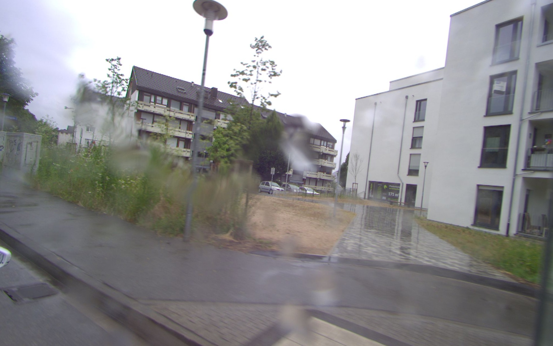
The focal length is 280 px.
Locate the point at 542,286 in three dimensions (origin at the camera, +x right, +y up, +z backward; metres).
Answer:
(5.30, -2.03, -5.69)

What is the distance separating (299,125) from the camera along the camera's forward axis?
5990cm

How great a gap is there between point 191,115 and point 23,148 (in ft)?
118

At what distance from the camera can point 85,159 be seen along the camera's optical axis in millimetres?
9276

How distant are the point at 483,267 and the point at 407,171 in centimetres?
2757

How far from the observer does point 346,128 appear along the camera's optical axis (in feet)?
45.5

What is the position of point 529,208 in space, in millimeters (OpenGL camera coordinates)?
(14238, -1487, -16085)

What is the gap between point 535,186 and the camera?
16.0 metres

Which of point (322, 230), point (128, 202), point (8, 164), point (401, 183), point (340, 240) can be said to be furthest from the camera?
point (401, 183)

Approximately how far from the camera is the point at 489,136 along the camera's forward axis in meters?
16.7

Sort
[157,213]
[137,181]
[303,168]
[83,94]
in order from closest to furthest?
[157,213], [137,181], [83,94], [303,168]

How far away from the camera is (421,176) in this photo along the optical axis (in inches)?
1209

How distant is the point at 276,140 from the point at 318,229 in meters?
35.8

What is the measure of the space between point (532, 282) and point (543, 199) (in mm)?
13068

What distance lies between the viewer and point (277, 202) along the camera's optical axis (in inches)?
750

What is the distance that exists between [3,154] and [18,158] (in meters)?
3.74

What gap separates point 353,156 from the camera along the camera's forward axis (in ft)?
130

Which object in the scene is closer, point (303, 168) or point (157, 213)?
point (157, 213)

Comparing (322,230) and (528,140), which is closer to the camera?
(322,230)

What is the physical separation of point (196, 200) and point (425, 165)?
3005 centimetres

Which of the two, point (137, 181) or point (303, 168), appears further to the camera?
point (303, 168)

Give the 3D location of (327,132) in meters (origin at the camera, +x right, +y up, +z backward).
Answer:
(11.47, 10.69, -65.94)

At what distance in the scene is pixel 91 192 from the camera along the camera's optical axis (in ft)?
23.1
